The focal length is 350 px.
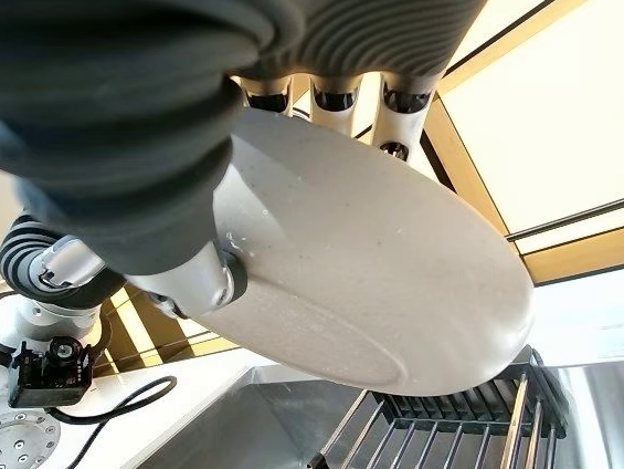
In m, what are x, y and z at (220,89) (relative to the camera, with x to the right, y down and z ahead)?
(-0.016, -0.025, 0.061)

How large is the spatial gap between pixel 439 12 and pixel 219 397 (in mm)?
636

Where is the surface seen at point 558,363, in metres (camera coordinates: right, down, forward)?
(0.246, 0.130, 0.365)

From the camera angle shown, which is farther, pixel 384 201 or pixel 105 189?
pixel 384 201

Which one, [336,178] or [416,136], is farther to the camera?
[416,136]

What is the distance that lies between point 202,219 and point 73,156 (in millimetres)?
30

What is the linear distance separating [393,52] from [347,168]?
3.1 centimetres

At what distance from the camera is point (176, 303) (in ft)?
0.36

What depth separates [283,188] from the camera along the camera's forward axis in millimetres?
113

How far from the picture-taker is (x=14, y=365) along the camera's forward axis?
250mm

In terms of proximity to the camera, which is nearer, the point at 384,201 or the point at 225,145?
the point at 225,145

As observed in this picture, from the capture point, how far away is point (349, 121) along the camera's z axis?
5.81 inches

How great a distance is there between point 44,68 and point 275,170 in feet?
0.24

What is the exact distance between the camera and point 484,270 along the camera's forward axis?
0.13m

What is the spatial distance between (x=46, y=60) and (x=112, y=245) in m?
0.04

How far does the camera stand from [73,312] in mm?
270

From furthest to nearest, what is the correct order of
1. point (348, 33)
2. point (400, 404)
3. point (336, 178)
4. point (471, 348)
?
point (400, 404)
point (471, 348)
point (336, 178)
point (348, 33)

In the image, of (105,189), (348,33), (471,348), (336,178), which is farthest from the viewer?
(471,348)

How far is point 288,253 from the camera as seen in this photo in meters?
0.12

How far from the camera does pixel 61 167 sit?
0.168ft

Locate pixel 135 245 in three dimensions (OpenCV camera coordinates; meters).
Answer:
(-0.037, 0.002, 0.070)

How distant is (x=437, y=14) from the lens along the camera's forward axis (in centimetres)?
8.2

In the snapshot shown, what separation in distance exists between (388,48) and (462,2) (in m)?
0.02
